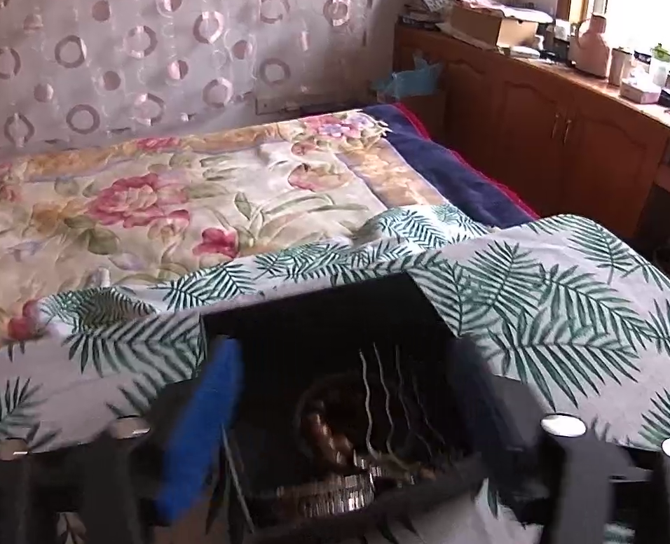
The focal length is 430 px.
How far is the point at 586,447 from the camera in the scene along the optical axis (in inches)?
2.72

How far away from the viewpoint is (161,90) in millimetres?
1720

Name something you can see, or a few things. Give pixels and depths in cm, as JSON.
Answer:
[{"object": "black box", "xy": [347, 388], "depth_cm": 24.7}]

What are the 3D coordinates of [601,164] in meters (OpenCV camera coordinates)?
(0.877, -0.335, 1.189)

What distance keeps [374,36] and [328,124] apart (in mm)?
965

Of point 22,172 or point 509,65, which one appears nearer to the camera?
point 22,172

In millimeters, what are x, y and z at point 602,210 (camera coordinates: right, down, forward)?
(897, -190, 1238)

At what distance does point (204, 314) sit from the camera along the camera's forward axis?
0.23 metres

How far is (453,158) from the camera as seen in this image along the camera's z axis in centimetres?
117.3

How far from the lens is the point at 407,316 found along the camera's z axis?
0.860 ft

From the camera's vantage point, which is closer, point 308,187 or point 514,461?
point 514,461

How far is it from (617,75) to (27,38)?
7.780ft

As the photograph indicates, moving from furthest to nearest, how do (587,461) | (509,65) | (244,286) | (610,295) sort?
(509,65) → (244,286) → (610,295) → (587,461)

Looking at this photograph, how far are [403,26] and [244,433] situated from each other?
218.5cm

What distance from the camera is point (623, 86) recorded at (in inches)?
42.96

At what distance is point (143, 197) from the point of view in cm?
97.6

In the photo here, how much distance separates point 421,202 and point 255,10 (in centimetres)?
135.0

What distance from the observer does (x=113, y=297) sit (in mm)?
614
